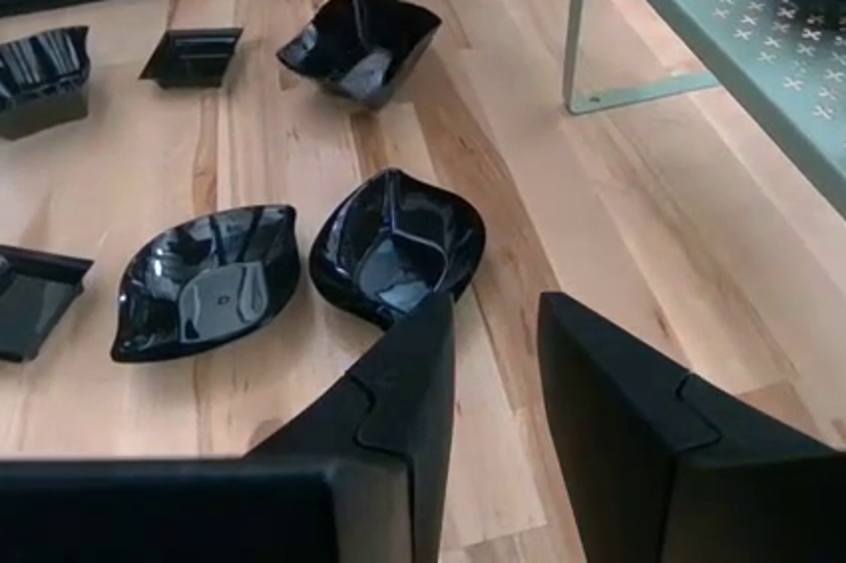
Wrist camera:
The camera sees the wavy black plate at pixel (397,251) at a depth of 336 millimetres.
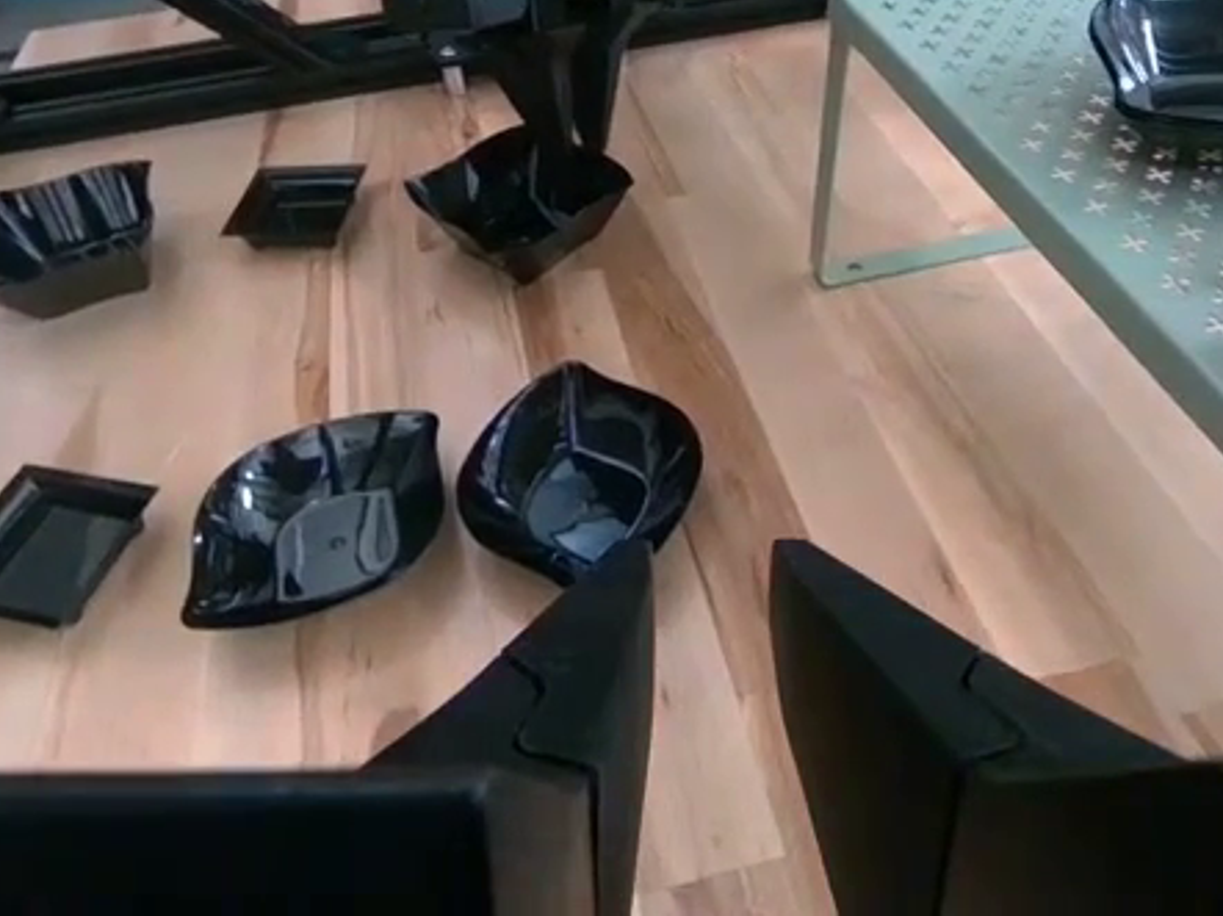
The camera sees the wavy black plate at pixel (322,510) at a depth of 325 millimetres.
